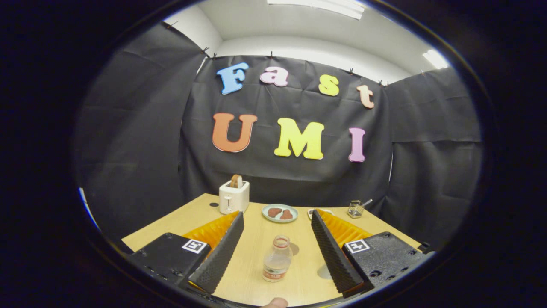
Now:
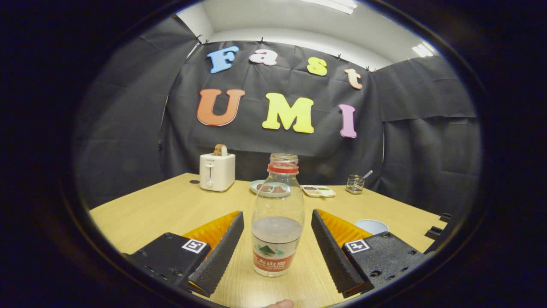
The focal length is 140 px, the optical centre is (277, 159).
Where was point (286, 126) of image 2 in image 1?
[297, 153]
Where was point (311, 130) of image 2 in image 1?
[320, 156]
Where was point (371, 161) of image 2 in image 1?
[376, 182]
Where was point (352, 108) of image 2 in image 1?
[362, 131]
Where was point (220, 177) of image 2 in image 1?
[237, 206]
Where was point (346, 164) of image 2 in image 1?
[352, 187]
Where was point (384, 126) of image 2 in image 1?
[393, 147]
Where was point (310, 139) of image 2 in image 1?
[320, 164]
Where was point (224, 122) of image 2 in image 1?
[239, 149]
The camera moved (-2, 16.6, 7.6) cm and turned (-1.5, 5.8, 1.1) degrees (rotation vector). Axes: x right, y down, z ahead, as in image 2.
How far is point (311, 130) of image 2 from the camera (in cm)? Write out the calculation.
Match in image 1: (320, 156)
Lens distortion: too large to triangulate
Estimated depth ≈ 90.1 cm
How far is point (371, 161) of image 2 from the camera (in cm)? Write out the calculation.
Match in image 1: (376, 182)
Lens distortion: too large to triangulate
Estimated depth ≈ 99.7 cm
